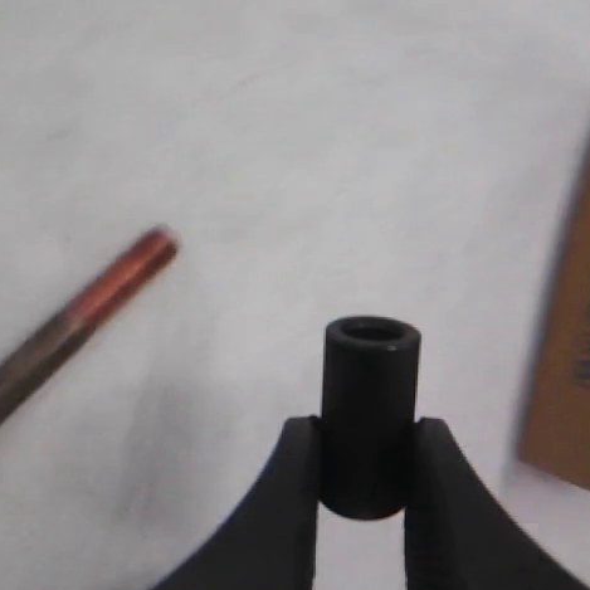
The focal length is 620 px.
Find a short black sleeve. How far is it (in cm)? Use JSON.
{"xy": [372, 365], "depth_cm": 10.4}
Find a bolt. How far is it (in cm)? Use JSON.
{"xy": [61, 341], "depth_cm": 13.4}
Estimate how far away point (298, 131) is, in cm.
15.6
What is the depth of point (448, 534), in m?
0.081
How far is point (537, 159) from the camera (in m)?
0.200
